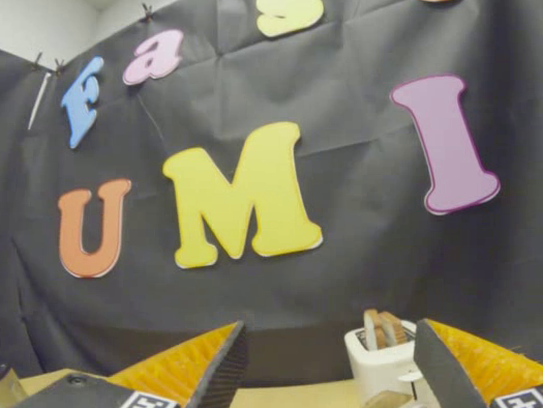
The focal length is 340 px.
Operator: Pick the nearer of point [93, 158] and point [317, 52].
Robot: point [317, 52]
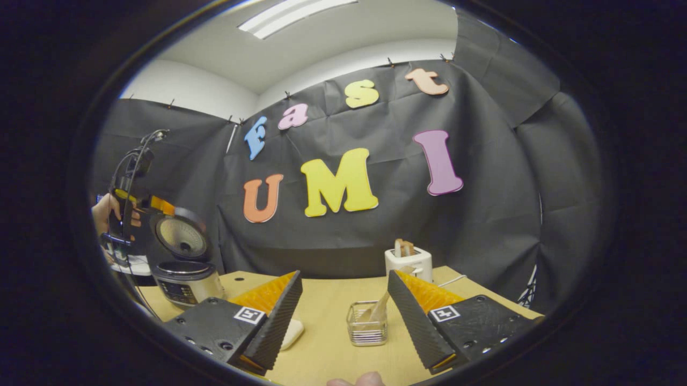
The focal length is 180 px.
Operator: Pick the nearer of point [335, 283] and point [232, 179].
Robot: point [335, 283]
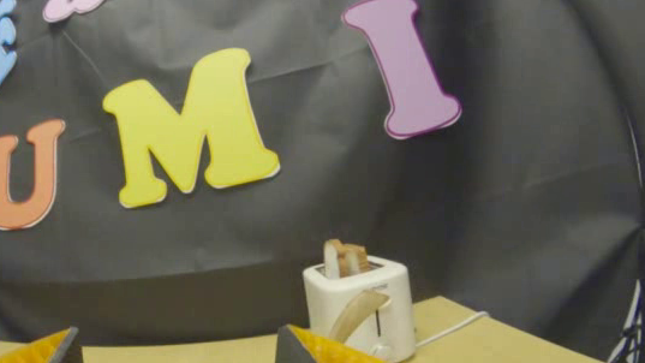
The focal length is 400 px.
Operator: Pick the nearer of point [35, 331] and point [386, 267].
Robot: point [386, 267]
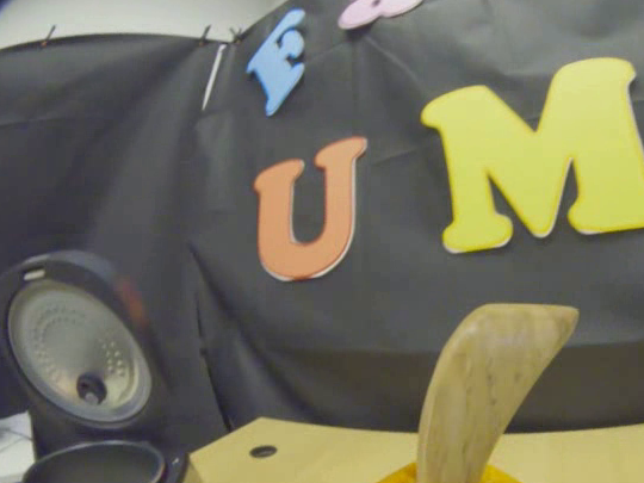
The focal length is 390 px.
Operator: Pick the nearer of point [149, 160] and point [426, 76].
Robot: point [426, 76]
